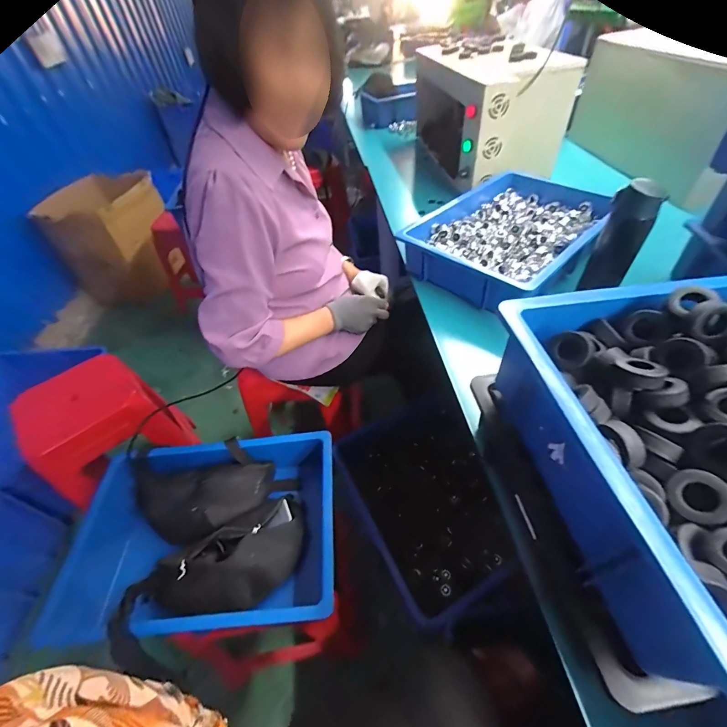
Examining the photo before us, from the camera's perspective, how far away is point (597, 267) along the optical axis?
60.1 cm

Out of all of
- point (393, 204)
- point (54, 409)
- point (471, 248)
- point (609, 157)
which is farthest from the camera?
point (393, 204)

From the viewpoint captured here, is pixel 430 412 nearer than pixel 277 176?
No

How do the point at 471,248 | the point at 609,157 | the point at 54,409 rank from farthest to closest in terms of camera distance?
the point at 609,157 > the point at 54,409 > the point at 471,248

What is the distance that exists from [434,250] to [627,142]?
811 millimetres

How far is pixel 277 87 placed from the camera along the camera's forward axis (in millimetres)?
513

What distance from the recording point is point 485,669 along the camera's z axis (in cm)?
60.0

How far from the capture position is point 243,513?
0.65 meters

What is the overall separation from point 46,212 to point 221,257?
1512 millimetres

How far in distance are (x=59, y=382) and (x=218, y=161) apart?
0.80 m

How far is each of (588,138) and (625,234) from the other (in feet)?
2.92

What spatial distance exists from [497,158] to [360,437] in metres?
0.86

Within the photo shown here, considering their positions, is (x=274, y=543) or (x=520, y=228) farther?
(x=520, y=228)

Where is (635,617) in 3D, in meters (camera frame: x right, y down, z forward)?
(0.189, 0.177, 0.239)

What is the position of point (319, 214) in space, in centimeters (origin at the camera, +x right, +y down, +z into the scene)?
(-9.6, -32.3, 74.2)

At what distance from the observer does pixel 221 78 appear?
60.0 centimetres

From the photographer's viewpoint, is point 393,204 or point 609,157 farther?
point 393,204

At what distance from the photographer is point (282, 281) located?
2.183ft

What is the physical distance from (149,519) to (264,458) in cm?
23.3

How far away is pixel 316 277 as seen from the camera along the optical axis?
73.2 centimetres

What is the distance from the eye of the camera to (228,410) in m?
1.44

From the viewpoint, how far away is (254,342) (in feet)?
2.08

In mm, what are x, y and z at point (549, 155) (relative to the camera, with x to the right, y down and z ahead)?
(524, -585, 963)
